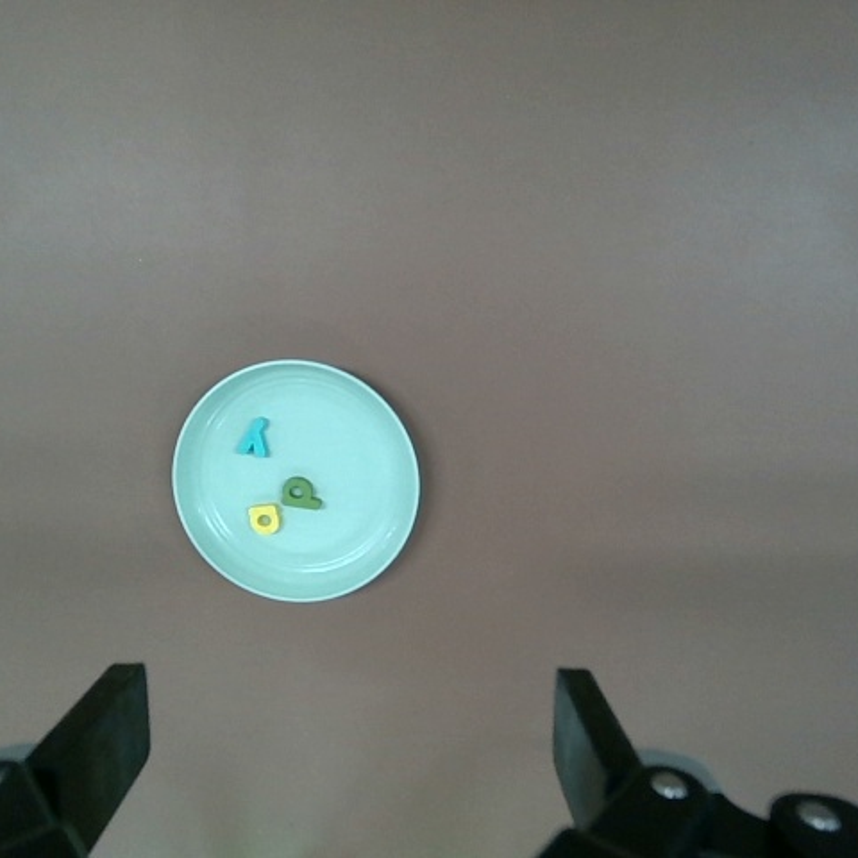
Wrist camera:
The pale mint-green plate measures 19.9 cm across.
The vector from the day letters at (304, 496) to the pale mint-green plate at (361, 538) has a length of 5.9 cm.
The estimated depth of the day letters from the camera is 56.8 cm.
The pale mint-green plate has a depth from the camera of 57.4 cm.
